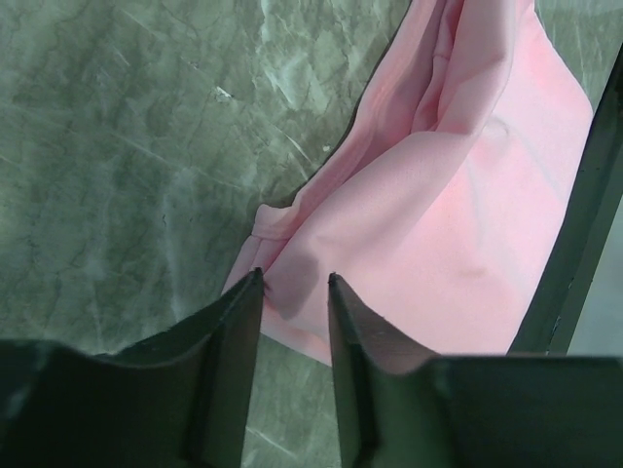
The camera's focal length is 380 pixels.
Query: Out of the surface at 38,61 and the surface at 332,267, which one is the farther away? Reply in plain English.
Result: I think the surface at 332,267.
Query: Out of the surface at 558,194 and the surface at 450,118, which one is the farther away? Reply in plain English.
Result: I think the surface at 558,194.
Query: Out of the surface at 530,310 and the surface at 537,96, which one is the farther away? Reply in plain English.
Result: I think the surface at 530,310.
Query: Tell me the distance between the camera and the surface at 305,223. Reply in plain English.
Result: I'd estimate 155 mm.
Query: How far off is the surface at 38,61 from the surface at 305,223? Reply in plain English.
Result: The distance is about 103 mm.
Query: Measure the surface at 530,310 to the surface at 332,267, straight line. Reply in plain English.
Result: Straight line: 268 mm.
